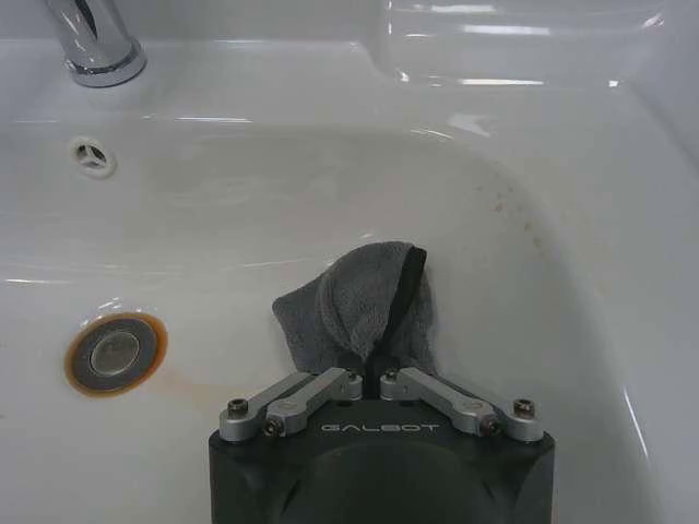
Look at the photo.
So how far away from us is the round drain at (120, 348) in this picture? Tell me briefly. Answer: Estimated at 29.9 cm.
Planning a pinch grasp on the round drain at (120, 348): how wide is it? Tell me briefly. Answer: About 6.8 cm, judging by the image.
